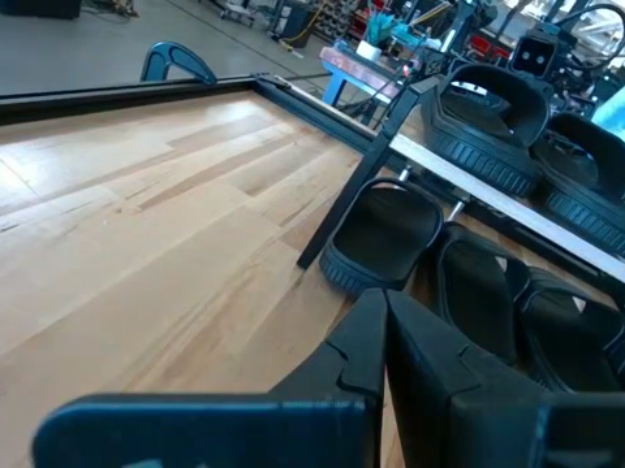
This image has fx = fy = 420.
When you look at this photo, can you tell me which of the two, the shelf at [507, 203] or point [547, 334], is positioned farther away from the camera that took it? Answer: point [547, 334]
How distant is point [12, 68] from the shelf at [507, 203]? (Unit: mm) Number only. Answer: 2657
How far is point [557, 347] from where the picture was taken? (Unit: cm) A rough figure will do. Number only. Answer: 38
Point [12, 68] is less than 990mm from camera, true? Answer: nope
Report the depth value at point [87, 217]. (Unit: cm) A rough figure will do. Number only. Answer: 33
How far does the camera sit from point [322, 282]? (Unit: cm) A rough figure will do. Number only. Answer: 38
